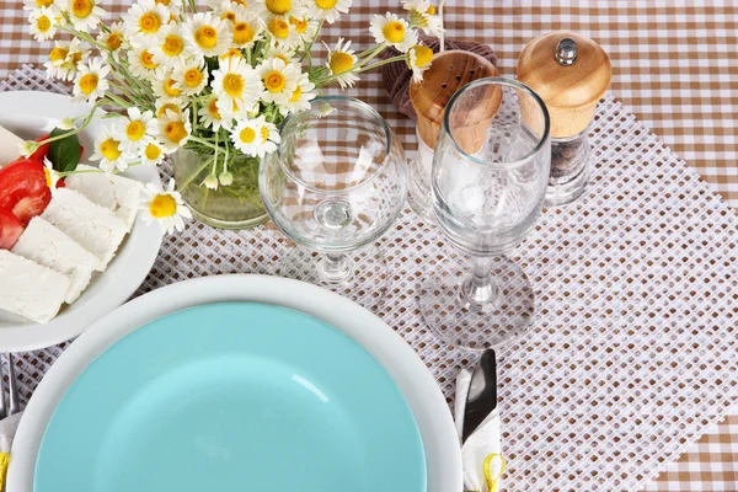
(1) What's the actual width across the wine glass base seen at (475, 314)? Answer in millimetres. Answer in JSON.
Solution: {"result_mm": 72}
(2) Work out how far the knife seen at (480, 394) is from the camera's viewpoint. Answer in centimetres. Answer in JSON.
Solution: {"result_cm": 90.3}
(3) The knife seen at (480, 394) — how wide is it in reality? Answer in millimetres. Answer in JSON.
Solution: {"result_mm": 17}
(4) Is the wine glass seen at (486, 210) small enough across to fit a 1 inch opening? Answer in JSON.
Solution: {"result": false}
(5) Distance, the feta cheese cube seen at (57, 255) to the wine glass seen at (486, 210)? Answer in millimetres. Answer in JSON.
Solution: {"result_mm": 261}
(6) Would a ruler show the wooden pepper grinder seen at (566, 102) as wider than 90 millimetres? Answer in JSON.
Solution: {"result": false}
